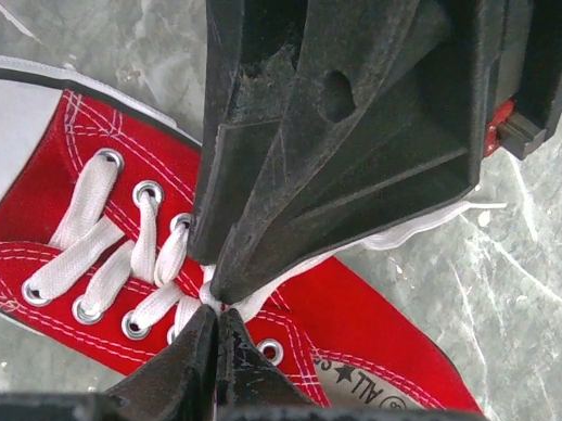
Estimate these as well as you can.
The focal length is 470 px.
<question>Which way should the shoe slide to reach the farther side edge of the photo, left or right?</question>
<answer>right</answer>
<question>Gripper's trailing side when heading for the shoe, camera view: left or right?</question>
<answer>right</answer>
